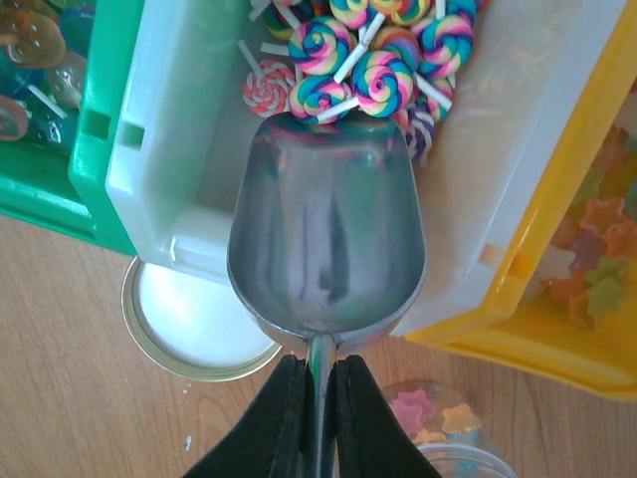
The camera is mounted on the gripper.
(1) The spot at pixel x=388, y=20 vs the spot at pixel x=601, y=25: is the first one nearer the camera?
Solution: No
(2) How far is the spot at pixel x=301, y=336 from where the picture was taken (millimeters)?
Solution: 94mm
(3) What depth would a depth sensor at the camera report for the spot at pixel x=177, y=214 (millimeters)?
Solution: 154mm
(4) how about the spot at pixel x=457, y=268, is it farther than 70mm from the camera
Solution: Yes
